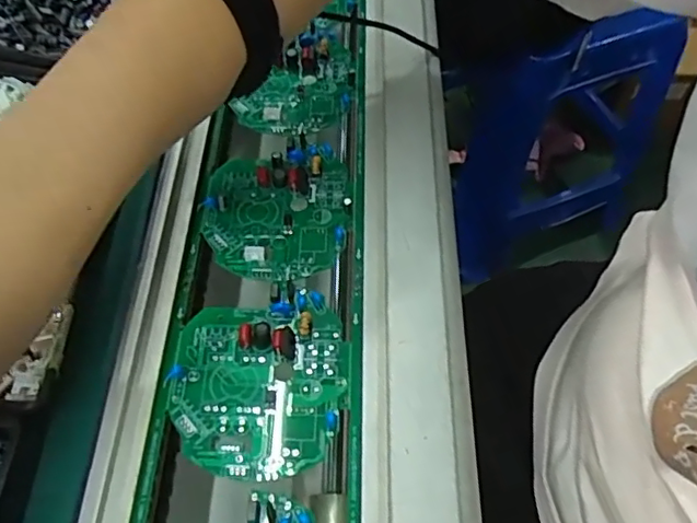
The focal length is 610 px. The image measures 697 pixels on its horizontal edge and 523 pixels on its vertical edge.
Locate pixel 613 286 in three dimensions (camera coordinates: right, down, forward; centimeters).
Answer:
(19.4, 1.8, 45.8)

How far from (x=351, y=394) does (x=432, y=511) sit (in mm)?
63

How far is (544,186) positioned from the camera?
1.332 m

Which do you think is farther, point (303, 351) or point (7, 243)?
point (303, 351)

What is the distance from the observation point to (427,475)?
0.847 ft

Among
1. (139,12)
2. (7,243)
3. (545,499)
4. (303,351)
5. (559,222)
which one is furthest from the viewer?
(559,222)

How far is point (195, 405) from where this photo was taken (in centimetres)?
28.3

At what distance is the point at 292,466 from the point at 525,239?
36.51 inches

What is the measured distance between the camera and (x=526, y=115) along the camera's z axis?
88.7cm

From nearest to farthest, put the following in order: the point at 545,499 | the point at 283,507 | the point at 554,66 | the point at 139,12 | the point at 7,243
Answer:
the point at 7,243 < the point at 139,12 < the point at 283,507 < the point at 545,499 < the point at 554,66

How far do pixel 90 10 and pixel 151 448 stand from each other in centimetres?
26.5

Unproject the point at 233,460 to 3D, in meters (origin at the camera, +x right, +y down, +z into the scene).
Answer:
(-0.051, 0.089, 0.271)

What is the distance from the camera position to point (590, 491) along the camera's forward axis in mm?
332

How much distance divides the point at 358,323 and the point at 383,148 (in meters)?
0.115

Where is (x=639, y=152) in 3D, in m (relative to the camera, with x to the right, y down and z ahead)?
(0.504, -0.189, 1.085)

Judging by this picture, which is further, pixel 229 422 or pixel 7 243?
pixel 229 422

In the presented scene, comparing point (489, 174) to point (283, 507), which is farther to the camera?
point (489, 174)

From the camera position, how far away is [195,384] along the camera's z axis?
28.9cm

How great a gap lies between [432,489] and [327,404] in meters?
0.061

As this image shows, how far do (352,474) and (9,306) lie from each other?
156 millimetres

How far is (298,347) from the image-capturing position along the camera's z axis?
30.0cm

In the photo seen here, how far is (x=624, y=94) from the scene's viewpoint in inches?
49.36

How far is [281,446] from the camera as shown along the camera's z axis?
10.79 inches
